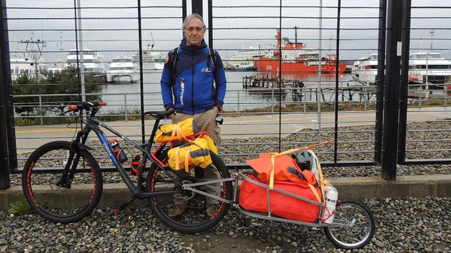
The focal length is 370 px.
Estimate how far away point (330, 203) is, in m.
3.21
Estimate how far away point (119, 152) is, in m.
3.81
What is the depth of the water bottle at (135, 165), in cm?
379.9
